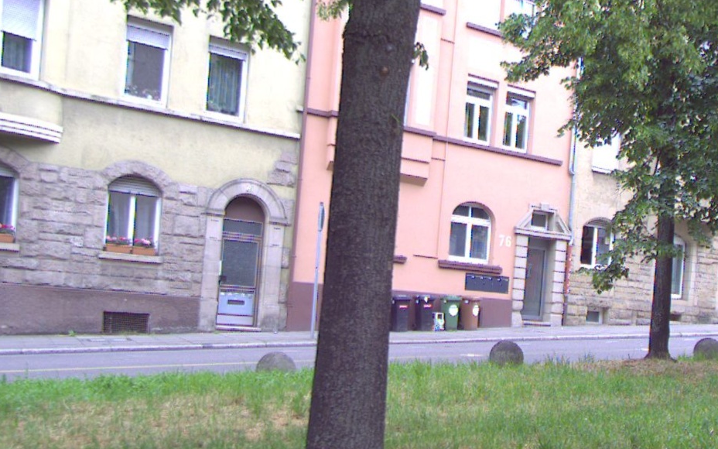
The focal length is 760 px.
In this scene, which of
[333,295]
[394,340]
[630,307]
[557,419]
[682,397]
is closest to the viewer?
[333,295]

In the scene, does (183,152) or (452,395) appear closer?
(452,395)

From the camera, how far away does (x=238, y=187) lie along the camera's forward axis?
18.6 meters

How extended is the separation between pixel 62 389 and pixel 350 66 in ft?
15.3

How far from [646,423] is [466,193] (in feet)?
51.6

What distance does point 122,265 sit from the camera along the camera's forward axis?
1737 cm

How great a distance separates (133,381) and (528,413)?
13.0 ft

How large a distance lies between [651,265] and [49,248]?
12.3 metres

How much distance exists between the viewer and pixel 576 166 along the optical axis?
2338cm

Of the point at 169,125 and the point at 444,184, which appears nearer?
the point at 169,125

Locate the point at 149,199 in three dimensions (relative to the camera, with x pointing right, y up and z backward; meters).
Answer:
(-4.83, 0.53, -18.27)

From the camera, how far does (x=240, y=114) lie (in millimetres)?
18793

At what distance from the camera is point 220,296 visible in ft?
61.0

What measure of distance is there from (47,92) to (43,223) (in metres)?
2.62

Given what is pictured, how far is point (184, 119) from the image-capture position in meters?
18.1

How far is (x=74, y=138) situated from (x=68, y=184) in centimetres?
94

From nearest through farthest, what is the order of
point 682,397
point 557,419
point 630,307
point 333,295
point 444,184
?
point 333,295, point 557,419, point 682,397, point 444,184, point 630,307

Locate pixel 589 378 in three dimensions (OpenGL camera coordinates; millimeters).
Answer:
(2532, -1615, -8082)

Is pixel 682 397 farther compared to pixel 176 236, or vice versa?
pixel 176 236

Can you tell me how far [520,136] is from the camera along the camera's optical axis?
22.6 metres

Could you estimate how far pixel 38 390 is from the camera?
21.9ft

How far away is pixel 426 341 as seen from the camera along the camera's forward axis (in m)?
16.2

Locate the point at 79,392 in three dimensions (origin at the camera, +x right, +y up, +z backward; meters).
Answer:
(-2.46, -1.44, -6.85)
